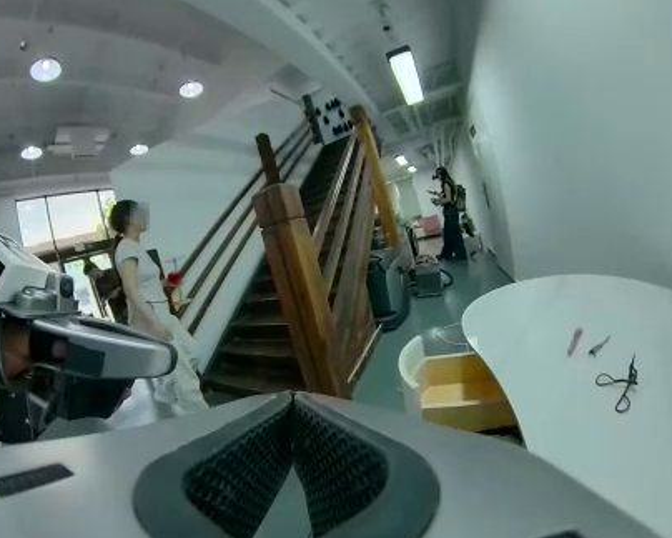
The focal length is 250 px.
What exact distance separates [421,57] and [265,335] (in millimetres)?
3318

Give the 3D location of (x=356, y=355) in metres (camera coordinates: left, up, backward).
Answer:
(-0.158, -0.617, -1.752)

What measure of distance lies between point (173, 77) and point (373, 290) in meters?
5.496

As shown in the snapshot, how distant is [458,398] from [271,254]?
857 mm

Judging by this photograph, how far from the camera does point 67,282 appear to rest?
5.70 inches

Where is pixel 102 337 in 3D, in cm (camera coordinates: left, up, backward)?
(15.4, -4.6, -12.1)

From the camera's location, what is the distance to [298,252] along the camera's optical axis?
3.257 feet

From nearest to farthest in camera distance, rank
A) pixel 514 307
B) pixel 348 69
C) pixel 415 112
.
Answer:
1. pixel 514 307
2. pixel 348 69
3. pixel 415 112

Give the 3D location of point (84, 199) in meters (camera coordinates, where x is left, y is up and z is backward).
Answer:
(6.582, 1.939, -4.559)

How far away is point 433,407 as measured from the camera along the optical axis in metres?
0.543

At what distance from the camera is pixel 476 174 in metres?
3.474

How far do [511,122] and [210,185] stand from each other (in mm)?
2747

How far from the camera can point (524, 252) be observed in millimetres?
1982

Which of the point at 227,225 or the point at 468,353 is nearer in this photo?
the point at 468,353

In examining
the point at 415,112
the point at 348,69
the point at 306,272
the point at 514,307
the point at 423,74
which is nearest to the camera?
the point at 514,307

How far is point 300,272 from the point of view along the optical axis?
101.0 cm

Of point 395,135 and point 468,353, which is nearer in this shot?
point 468,353

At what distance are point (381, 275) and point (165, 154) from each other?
234.3cm

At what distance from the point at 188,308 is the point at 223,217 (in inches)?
41.67

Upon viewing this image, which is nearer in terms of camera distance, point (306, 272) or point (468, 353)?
point (468, 353)

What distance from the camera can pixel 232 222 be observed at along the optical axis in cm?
257.4

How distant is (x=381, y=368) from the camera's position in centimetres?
179.2

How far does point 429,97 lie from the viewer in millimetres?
2751
